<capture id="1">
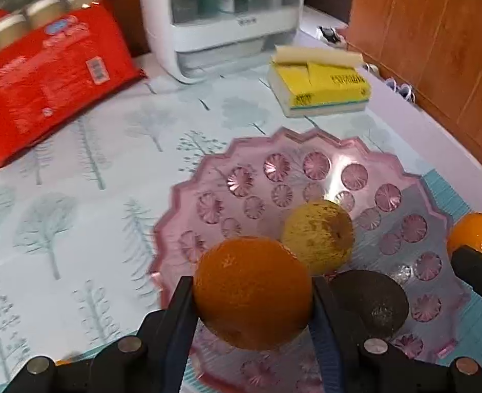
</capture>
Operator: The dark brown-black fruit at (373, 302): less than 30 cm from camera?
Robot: Yes
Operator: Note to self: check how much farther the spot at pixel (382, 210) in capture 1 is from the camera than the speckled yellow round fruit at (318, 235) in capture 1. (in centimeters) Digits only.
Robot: 5.0
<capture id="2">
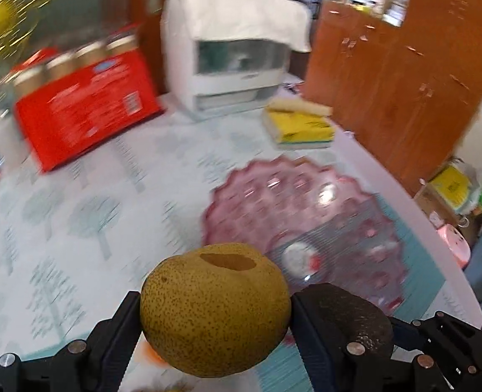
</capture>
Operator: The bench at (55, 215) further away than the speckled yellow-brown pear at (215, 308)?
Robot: Yes
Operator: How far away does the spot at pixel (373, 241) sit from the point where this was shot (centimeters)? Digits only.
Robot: 33.8
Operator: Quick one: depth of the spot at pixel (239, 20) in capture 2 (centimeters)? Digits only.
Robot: 39.5
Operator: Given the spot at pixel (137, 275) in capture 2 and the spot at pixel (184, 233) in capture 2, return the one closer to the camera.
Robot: spot at pixel (137, 275) in capture 2
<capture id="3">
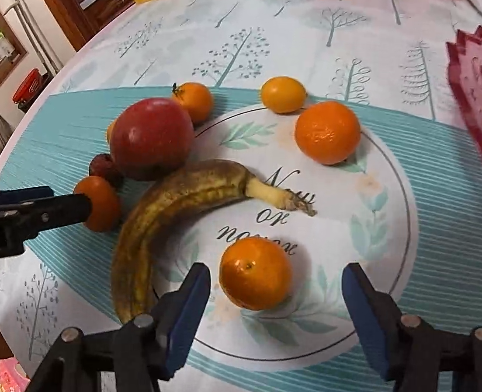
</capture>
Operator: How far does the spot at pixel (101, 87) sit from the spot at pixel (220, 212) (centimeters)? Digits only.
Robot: 29.2
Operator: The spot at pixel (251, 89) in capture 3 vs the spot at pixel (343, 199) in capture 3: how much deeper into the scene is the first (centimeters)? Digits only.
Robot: 7.1
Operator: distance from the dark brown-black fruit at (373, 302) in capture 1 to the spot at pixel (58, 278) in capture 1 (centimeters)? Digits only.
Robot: 30.7
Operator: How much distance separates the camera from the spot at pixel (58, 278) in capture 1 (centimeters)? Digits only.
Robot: 28.9
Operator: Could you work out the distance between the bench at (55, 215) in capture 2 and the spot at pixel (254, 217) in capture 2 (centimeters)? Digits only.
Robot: 31.4
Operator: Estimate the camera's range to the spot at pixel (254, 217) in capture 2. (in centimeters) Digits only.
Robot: 35.8
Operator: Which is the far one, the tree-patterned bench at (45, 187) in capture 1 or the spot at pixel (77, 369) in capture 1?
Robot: tree-patterned bench at (45, 187) in capture 1
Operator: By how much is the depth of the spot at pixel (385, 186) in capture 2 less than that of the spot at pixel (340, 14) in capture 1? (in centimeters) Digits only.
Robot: 198.7
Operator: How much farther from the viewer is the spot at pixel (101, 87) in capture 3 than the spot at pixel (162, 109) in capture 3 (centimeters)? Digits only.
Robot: 15.7
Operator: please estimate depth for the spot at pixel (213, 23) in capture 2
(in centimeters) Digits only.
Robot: 37.3
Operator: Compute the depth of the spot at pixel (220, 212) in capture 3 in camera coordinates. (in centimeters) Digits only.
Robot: 18.6
